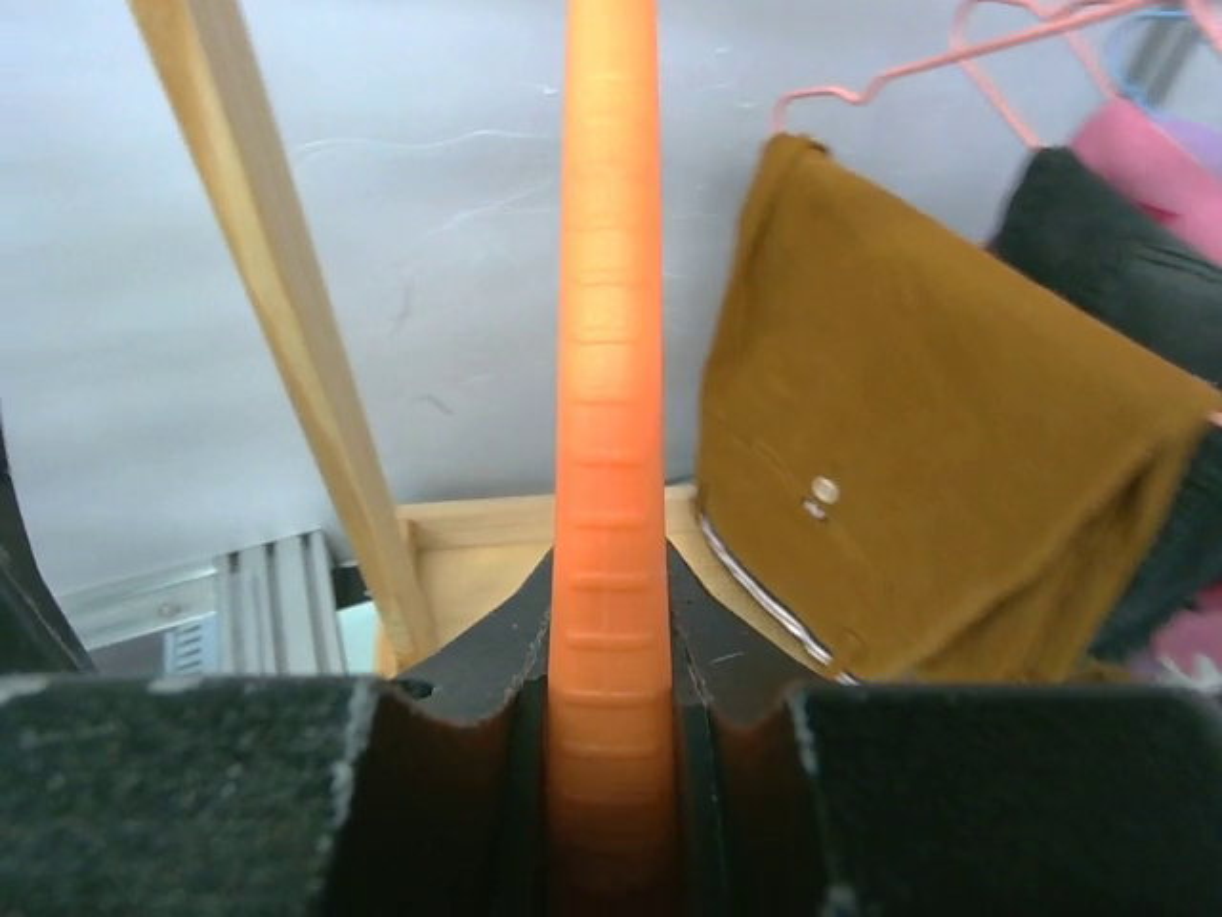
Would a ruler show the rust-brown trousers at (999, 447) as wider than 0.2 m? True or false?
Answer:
true
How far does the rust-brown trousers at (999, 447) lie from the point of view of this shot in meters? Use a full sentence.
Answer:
From the lens, the rust-brown trousers at (999, 447) is about 0.336 m away.
